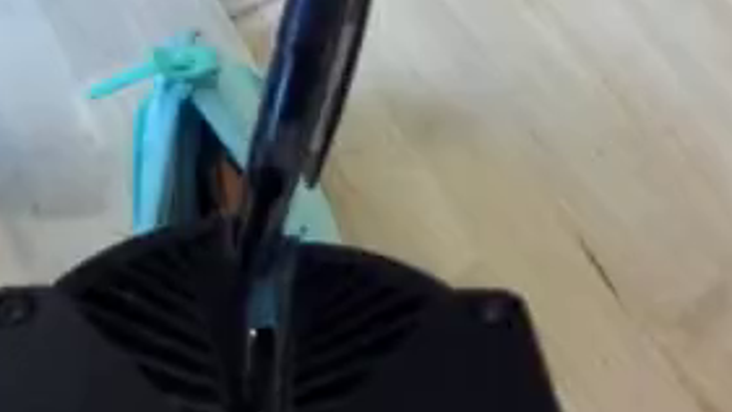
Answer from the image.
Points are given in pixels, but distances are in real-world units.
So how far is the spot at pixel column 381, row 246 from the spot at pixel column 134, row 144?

13.8 centimetres

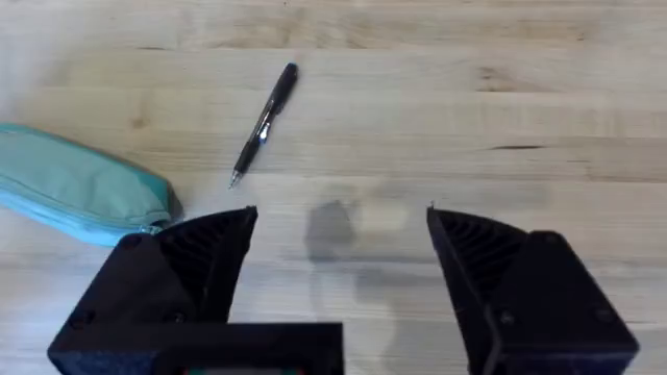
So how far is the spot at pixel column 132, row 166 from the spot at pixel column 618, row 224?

50.8 centimetres

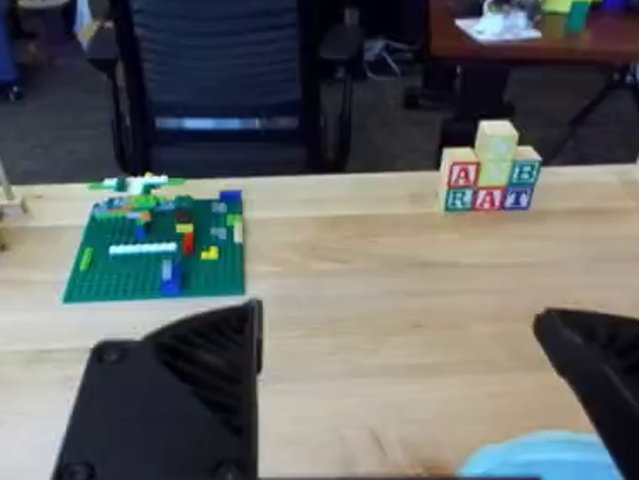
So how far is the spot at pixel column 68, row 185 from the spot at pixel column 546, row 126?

236.1 centimetres

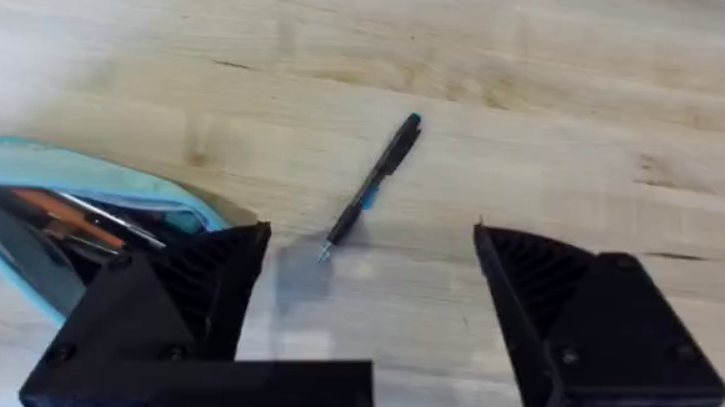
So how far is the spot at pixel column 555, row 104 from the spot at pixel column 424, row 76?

11.7 centimetres

